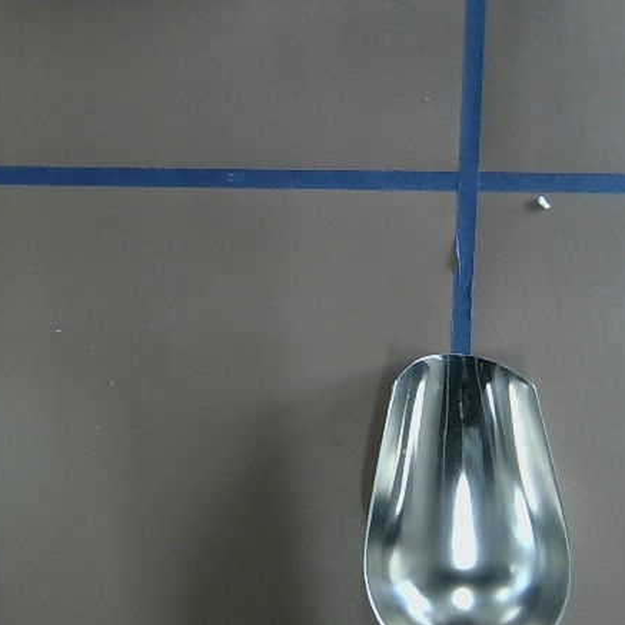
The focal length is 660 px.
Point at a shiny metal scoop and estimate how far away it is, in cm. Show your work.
Pixel: (468, 565)
Edge pixels: (369, 519), (564, 519)
Size in the image = 564 - 369 = 195 px
Physical size ≈ 9.5 cm
Depth = focal length · physical size / size in the image = 660 · 9.5 / 195 = 32.2 cm
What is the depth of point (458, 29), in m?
0.34
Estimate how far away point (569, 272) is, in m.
0.34
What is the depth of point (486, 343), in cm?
34.2
